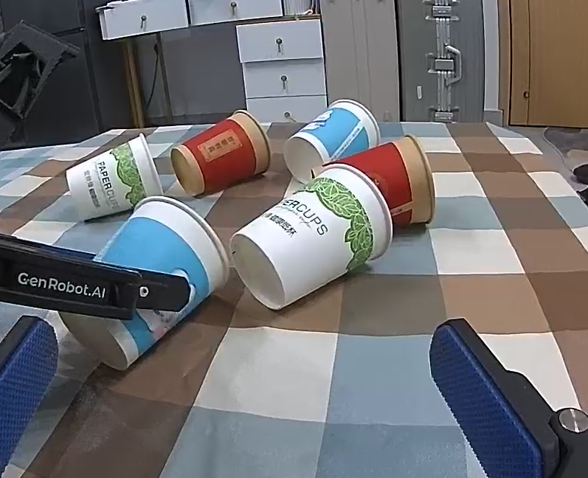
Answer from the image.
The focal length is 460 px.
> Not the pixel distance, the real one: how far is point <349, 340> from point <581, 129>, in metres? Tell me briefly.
The estimated distance from point <581, 129> to point <349, 340> is 2.516 m.
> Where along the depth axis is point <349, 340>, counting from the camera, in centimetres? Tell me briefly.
In this image, the depth of point <349, 340> is roughly 25.4 cm.
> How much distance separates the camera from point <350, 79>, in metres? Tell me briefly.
The distance from the camera to point <350, 79> is 1.741 m.
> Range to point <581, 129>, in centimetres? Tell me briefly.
Point <581, 129> sits 210.2 cm from the camera.
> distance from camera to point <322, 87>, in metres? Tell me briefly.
Point <322, 87> lies at roughly 1.782 m from the camera.
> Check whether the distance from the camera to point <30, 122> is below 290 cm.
Yep.
